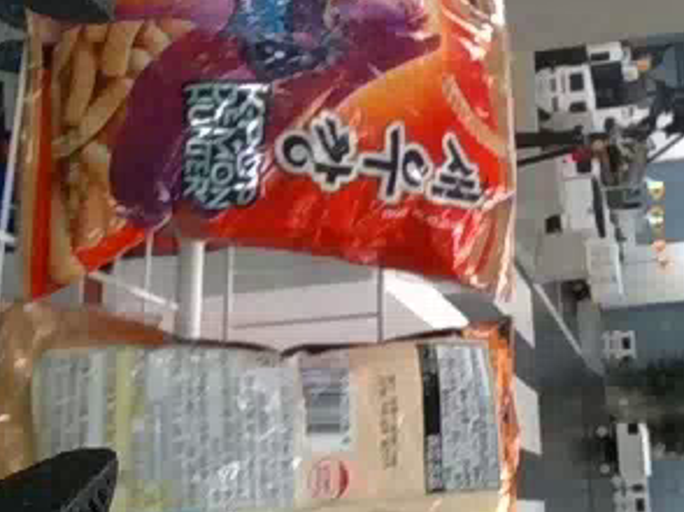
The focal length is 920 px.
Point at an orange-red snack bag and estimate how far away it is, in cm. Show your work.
Pixel: (291, 87)
Edges: (31, 93), (508, 93)
Size in pixels = 508 - 31 = 477 px
Real size ~ 18.7 cm
Depth = focal length * real size / size in pixels = 920 * 18.7 / 477 = 36.1 cm
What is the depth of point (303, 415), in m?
0.306
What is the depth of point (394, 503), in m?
0.310
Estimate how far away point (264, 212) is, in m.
0.349
